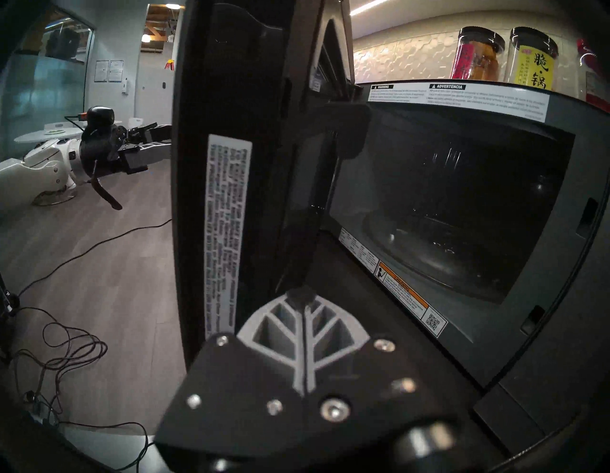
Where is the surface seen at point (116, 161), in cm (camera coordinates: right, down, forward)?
(-27.7, -10.4, 30.9)

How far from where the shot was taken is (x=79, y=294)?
116.2 centimetres

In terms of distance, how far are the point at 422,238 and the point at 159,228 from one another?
2.222 m

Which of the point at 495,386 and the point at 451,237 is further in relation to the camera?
the point at 451,237

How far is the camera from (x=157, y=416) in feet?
2.388

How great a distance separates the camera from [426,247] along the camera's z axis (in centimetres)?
41.3

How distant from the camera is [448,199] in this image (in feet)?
1.850

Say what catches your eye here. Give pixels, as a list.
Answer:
- clear glass turntable (455, 244)

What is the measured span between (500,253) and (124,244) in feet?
7.382

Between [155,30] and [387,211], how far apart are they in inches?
222.17

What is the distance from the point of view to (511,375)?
0.493 ft

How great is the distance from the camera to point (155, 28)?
347.8 centimetres

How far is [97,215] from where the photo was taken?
2.020 metres

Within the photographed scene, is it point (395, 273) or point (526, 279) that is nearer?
point (526, 279)

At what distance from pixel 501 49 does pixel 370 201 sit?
0.405m

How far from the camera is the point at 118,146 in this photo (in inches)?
12.30

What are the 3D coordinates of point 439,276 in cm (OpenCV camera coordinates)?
(19.7, 6.5, 31.4)
